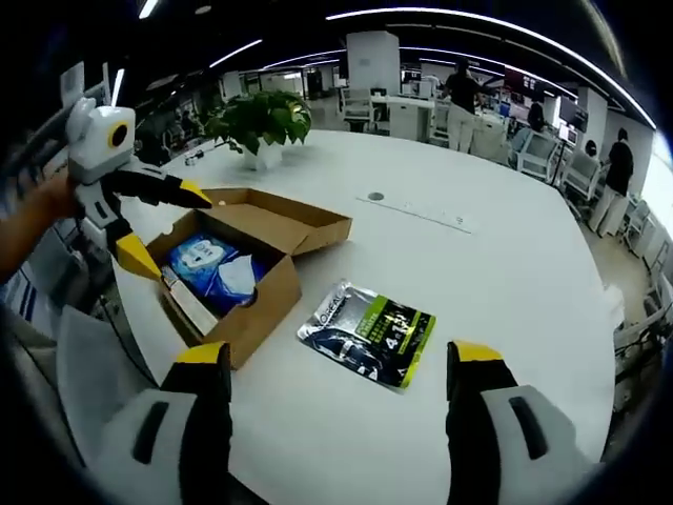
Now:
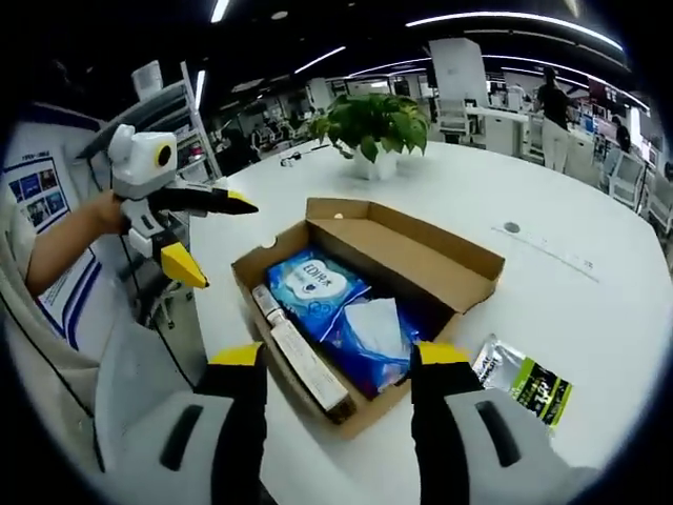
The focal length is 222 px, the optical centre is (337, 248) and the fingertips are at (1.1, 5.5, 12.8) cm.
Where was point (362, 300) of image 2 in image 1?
[230, 260]
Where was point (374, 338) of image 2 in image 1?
[237, 283]
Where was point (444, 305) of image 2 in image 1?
[278, 251]
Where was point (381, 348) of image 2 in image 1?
[240, 289]
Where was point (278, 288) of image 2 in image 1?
[177, 266]
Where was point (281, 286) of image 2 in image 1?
[179, 264]
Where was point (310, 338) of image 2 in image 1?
[198, 294]
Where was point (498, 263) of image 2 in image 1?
[337, 219]
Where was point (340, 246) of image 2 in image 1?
[219, 225]
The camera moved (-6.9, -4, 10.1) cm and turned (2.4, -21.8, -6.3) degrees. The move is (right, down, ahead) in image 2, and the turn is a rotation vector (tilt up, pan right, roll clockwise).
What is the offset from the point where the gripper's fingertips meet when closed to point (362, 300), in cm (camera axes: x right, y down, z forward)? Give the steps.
Match in image 1: (230, 260)
Lens distortion: too large to triangulate
Estimated depth: about 26.4 cm
Right of the camera: about 3.1 cm
Down from the camera: about 6.3 cm
From the fingertips = (right, down, depth) - fingertips = (3.1, 6.3, 26.4) - (1.1, 5.5, 12.8) = (2.0, 0.8, 13.6) cm
Between the fingers? no
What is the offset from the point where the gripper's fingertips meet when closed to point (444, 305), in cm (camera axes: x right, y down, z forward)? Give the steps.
Match in image 1: (278, 251)
Lens distortion: too large to triangulate
Estimated depth: about 19.0 cm
Right of the camera: about 10.2 cm
Down from the camera: about 5.5 cm
From the fingertips = (right, down, depth) - fingertips = (10.2, 5.5, 19.0) - (1.1, 5.5, 12.8) = (9.1, 0.0, 6.2) cm
Between the fingers? no
